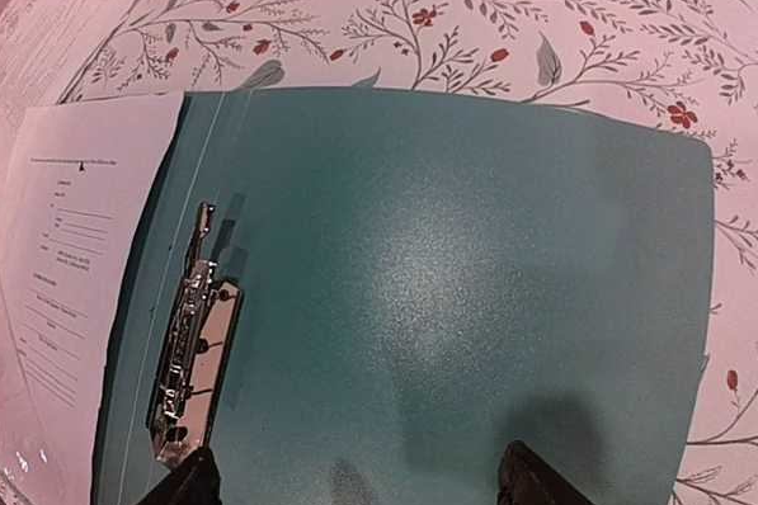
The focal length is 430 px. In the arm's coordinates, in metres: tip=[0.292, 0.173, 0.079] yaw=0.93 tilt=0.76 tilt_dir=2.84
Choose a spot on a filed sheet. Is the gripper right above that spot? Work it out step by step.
Filed sheet: at (74, 274)
Going straight down, the gripper lands at: (414, 428)
Error right in the image ≈ -0.207 m
Error up in the image ≈ 0.077 m
Image right, in the arm's axes = (cos(yaw), sin(yaw)) = (cos(0.93), sin(0.93)) = (0.598, 0.802)
Image up, in the arm's axes = (-sin(yaw), cos(yaw)) = (-0.802, 0.598)
Move = error right × image right + error up × image up = -0.207 × (0.598, 0.802) + 0.077 × (-0.802, 0.598) = (-0.186, -0.120) m
Target = tip + move = (0.292, 0.173) + (-0.186, -0.120) = (0.106, 0.053) m
Distance to move = √((-0.186)² + (-0.120)²) = 0.221 m
Lined up (within 0.02 m)? 0.221 ≥ 0.02, so no
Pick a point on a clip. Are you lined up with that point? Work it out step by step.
Clip: at (189, 350)
Going straight down, the gripper lands at: (414, 428)
Error right in the image ≈ -0.096 m
Error up in the image ≈ 0.032 m
Image right, in the arm's axes = (cos(yaw), sin(yaw)) = (cos(0.93), sin(0.93)) = (0.598, 0.802)
Image up, in the arm's axes = (-sin(yaw), cos(yaw)) = (-0.802, 0.598)
Move = error right × image right + error up × image up = -0.096 × (0.598, 0.802) + 0.032 × (-0.802, 0.598) = (-0.083, -0.058) m
Target = tip + move = (0.292, 0.173) + (-0.083, -0.058) = (0.209, 0.115) m
Distance to move = √((-0.083)² + (-0.058)²) = 0.101 m
Lined up (within 0.02 m)? 0.101 ≥ 0.02, so no
